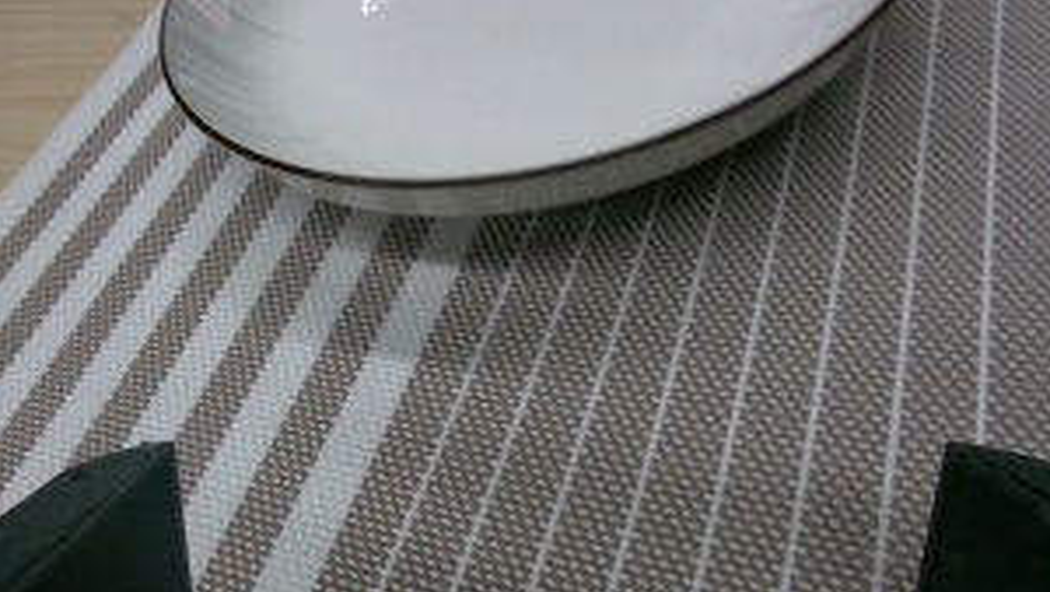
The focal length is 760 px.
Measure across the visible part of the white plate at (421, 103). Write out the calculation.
Real size: about 13.0 cm
Opposite edges: (183, 103), (796, 103)
Apparent size = 796 - 183 = 613 px
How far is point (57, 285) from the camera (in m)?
0.195
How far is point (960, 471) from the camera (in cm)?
7.7
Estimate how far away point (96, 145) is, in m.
0.225
